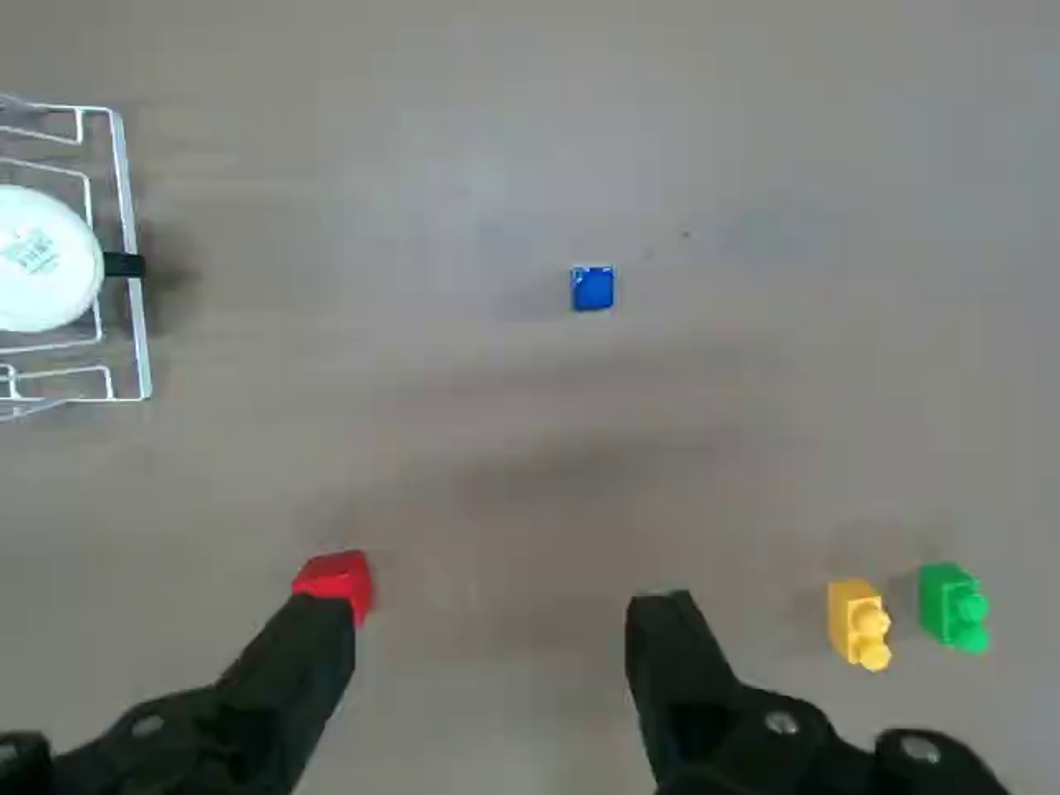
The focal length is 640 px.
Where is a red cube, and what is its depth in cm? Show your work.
Position in the image: (337, 580)
Endpoints: (308, 561), (373, 595)
Apparent size = sqrt((373 - 308)^2 + (595 - 561)^2) = 73 px
Actual size: about 6.3 cm
Depth = focal length * actual size / apparent size = 640 * 6.3 / 73 = 55.2 cm
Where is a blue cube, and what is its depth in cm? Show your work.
Position in the image: (592, 287)
Endpoints: (593, 265), (593, 312)
Apparent size = 312 - 265 = 47 px
Actual size: about 3.6 cm
Depth = focal length * actual size / apparent size = 640 * 3.6 / 47 = 49.0 cm
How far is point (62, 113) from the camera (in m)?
0.491
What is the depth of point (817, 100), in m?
0.510
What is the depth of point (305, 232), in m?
0.515
